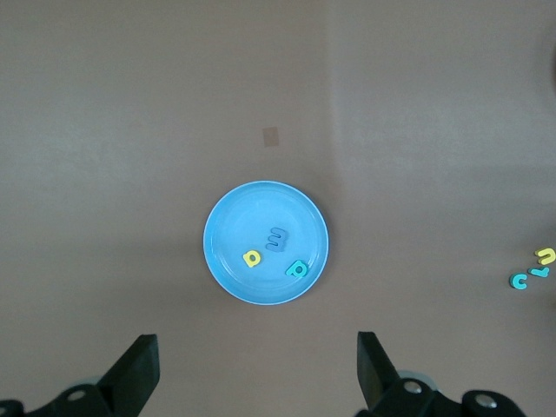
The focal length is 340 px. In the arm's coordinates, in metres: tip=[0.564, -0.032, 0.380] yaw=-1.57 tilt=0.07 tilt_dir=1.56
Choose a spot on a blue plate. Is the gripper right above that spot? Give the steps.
Blue plate: at (265, 239)
Where the gripper would land: (290, 230)
Offset right in the picture ≈ -0.041 m
Offset up in the picture ≈ -0.014 m
Picture right, in the arm's axes = (cos(yaw), sin(yaw)) = (cos(-1.57), sin(-1.57)) = (0.001, -1.000)
Picture up, in the arm's axes = (-sin(yaw), cos(yaw)) = (1.000, 0.001)
Move = offset right * picture right + offset up * picture up = -0.041 * (0.001, -1.000) + (-0.014) * (1.000, 0.001) = (-0.014, 0.041) m
Goal = tip + move = (0.564, -0.032) + (-0.014, 0.041) = (0.550, 0.009) m
Length of the move = sqrt((-0.014)^2 + 0.041^2) = 0.043 m
Lined up (within 0.02 m)? 0.043 >= 0.02, so no
